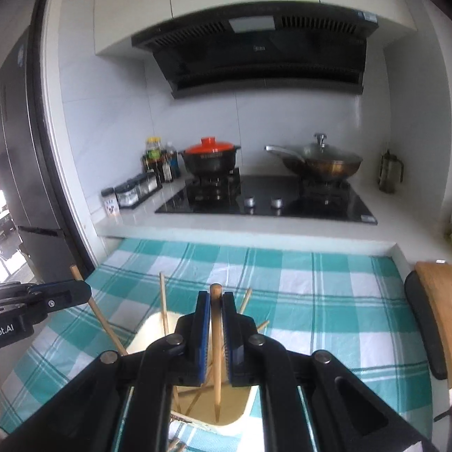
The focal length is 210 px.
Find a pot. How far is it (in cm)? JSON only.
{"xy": [209, 159], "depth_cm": 74.3}
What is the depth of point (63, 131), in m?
0.54
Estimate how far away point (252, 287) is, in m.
0.47
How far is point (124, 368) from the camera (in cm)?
6.5
